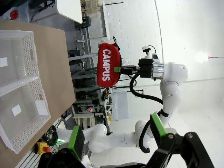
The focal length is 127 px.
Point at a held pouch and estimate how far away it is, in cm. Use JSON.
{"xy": [108, 64], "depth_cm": 57.9}
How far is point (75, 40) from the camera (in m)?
3.25
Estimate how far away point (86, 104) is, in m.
2.99
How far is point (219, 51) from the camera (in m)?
3.41
